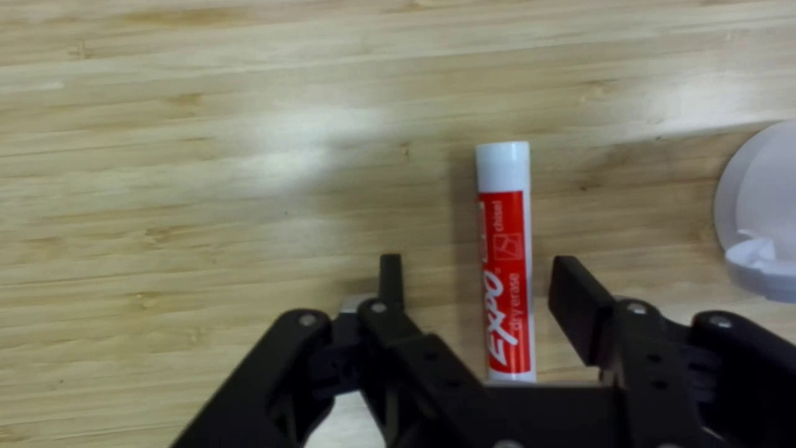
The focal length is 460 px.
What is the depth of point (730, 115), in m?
0.161
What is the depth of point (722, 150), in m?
0.163
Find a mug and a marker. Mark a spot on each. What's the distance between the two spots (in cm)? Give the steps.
Mug: pixel (771, 193), depth ≈ 14.7 cm
Marker: pixel (507, 280), depth ≈ 15.2 cm
Offset across the image ≈ 8.9 cm
Depth offset = 15.2 - 14.7 = 0.5 cm
Distance = sqrt(offset across the image^2 + depth offset^2) = sqrt(8.9^2 + 0.5^2) = 8.9 cm
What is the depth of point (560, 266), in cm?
16.0
